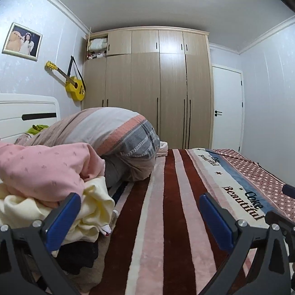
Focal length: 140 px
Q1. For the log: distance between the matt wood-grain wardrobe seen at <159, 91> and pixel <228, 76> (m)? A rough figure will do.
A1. 1.73 meters

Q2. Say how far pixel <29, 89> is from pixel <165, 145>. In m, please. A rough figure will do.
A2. 1.52 meters

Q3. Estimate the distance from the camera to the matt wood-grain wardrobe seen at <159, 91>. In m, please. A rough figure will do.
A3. 2.02 meters

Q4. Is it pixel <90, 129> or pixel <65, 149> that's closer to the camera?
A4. Pixel <65, 149>

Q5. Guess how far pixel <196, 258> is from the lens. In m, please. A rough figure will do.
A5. 0.25 meters

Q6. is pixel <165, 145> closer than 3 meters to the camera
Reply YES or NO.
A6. YES

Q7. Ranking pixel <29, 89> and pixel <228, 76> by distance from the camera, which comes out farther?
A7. Pixel <228, 76>

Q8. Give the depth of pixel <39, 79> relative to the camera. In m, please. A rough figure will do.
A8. 1.08 meters

